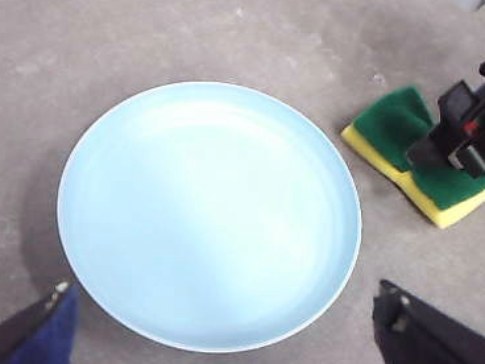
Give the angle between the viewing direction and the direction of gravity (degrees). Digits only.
33

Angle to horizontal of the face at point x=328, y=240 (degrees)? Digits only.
21

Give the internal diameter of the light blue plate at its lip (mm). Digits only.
195

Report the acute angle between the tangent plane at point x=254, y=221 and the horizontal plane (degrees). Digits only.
1

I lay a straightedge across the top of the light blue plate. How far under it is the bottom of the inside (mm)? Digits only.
18

